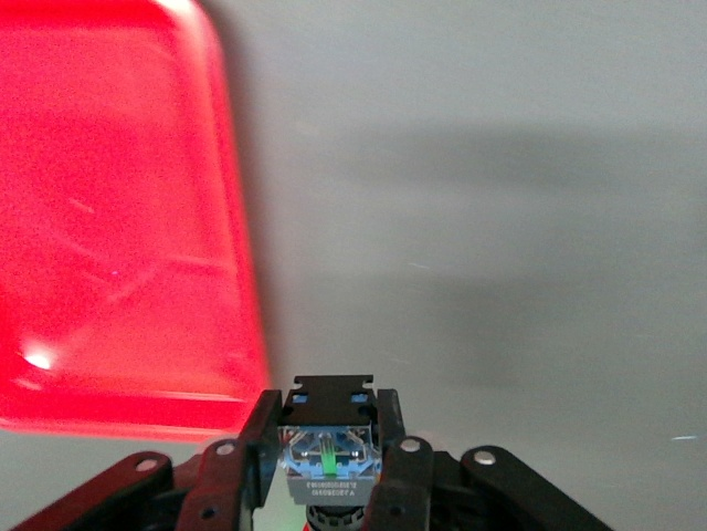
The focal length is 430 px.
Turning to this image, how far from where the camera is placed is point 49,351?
364 mm

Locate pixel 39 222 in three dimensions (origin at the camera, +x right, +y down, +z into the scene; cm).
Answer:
(-22.8, -3.4, 30.4)

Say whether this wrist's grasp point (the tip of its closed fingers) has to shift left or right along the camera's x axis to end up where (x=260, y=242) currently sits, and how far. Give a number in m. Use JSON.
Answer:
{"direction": "left", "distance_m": 0.057}

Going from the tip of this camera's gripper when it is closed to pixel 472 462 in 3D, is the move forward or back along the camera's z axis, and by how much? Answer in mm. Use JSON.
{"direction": "back", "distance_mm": 56}

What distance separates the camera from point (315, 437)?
5.49 inches

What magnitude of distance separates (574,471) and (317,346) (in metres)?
0.26

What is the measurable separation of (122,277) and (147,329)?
0.05 meters

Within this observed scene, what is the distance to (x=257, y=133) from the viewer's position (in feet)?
0.86

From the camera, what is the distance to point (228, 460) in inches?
4.39

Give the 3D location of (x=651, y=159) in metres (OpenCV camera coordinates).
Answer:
(0.175, -0.066, 0.253)

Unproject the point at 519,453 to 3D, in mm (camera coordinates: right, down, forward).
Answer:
(145, 162, 378)

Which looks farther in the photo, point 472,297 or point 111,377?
point 111,377

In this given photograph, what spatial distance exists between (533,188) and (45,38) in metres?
0.30

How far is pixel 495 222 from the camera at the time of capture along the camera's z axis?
279 mm

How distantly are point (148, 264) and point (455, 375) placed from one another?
0.25m

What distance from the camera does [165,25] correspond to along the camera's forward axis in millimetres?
237

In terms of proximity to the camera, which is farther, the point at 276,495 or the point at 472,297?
the point at 276,495

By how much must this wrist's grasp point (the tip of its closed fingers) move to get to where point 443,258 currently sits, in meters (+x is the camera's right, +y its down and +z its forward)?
(0.070, -0.070, 0.129)

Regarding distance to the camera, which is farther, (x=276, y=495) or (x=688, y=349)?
(x=276, y=495)

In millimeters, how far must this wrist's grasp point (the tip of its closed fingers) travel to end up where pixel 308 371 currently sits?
189

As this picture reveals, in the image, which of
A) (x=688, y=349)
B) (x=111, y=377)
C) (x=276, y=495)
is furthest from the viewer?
(x=276, y=495)

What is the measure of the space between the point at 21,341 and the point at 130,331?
10.4 cm

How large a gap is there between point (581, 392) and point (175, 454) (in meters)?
0.37

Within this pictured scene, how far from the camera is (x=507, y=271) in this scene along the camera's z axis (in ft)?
0.97

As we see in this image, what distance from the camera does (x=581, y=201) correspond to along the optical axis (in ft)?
0.88

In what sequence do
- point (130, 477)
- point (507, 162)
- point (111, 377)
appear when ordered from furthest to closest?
1. point (111, 377)
2. point (507, 162)
3. point (130, 477)

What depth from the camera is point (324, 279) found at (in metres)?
0.31
